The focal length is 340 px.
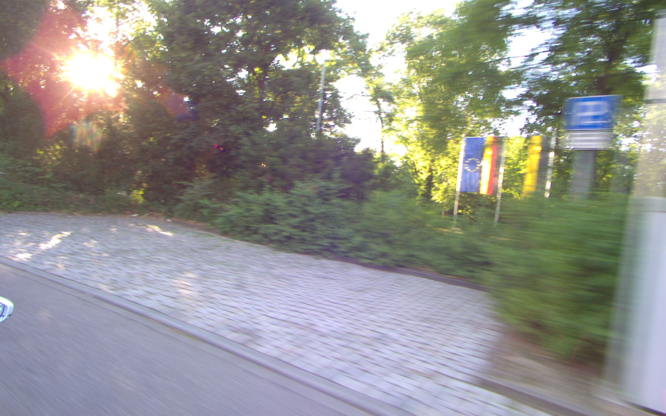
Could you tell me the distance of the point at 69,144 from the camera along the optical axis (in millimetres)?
13005

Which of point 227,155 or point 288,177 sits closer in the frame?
point 288,177

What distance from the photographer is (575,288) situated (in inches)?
161

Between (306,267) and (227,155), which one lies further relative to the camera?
(227,155)

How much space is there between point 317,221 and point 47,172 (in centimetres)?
1114

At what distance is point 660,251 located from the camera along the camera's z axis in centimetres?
277

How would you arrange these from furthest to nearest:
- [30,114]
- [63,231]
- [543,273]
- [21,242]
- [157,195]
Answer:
[157,195] → [30,114] → [63,231] → [21,242] → [543,273]

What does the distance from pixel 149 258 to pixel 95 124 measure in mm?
11645

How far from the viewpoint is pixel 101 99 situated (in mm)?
13069

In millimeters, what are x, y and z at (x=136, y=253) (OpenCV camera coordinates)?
(-4207, 746, 7267)

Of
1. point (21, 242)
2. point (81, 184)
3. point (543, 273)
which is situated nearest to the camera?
point (543, 273)

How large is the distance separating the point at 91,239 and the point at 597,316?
33.5 feet

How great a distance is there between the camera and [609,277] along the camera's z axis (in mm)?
3604

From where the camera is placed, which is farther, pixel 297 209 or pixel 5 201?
pixel 5 201

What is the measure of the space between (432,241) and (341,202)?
2.66m

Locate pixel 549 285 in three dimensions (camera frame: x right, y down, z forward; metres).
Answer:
(2.39, 0.73, 3.80)

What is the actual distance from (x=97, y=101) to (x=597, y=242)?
16.1 metres

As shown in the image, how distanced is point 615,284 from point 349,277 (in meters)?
4.50

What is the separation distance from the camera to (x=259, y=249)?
9714 millimetres

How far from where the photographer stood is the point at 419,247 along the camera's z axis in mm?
8691

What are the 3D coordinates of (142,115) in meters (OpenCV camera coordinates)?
(-8.32, -4.24, 14.79)

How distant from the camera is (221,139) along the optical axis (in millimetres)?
12861

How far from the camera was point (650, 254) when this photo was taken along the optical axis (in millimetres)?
3394
